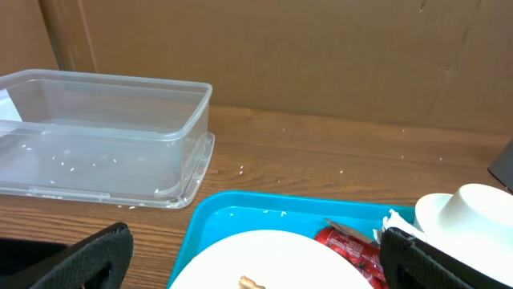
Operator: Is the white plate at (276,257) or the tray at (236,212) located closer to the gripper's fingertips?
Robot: the white plate
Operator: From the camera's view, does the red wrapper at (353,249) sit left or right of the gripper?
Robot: right
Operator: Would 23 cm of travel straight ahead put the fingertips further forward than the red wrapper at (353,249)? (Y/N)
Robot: Y
